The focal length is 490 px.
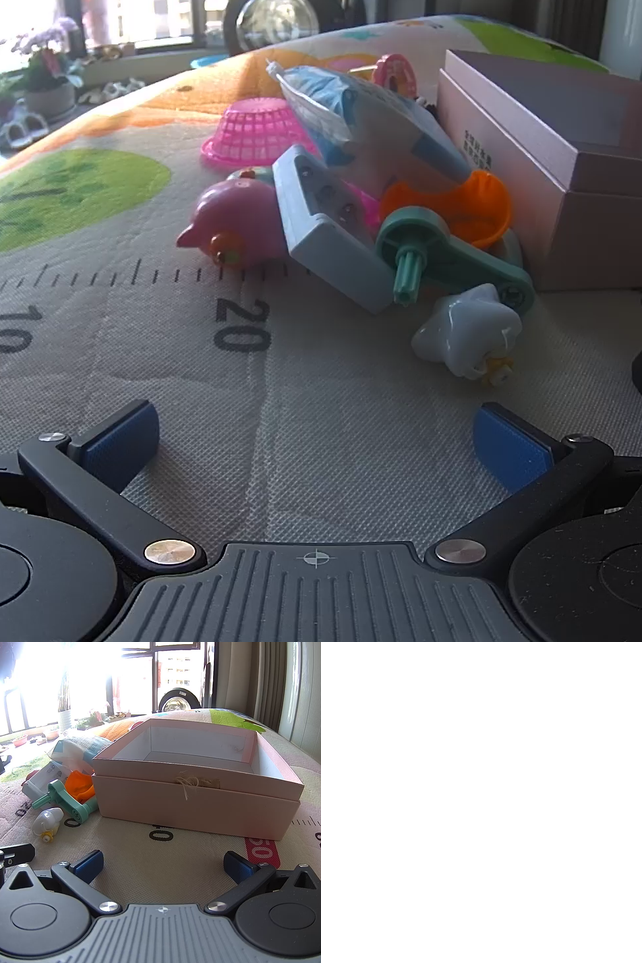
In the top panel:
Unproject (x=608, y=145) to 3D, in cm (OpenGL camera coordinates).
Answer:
(24.1, 14.0, -33.6)

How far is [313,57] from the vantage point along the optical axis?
1.397 feet

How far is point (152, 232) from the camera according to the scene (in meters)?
0.221

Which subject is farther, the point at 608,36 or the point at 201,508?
the point at 608,36

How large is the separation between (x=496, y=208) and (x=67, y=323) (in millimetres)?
178

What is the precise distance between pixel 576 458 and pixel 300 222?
11.0 centimetres

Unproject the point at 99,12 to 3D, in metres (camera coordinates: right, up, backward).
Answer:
(-1.134, 1.561, -1.945)

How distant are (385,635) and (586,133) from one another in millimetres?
395

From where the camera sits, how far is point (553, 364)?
0.166 m

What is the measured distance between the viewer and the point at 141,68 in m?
2.022

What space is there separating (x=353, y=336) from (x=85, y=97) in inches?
94.69

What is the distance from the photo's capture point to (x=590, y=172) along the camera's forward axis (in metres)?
0.170

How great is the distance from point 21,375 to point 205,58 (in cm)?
227.8

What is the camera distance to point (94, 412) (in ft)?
0.453

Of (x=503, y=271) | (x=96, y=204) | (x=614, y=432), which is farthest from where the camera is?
(x=96, y=204)

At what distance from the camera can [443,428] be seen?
5.58 inches

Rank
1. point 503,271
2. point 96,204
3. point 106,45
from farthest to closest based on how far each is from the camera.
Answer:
1. point 106,45
2. point 96,204
3. point 503,271

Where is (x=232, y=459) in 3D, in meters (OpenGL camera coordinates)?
(-0.024, -0.038, -0.130)

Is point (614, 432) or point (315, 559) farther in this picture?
point (614, 432)

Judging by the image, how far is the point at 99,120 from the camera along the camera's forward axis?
34.0cm

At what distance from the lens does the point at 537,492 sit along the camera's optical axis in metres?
0.076

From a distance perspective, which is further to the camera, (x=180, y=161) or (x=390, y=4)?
(x=390, y=4)

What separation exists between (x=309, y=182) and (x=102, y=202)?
13.6cm
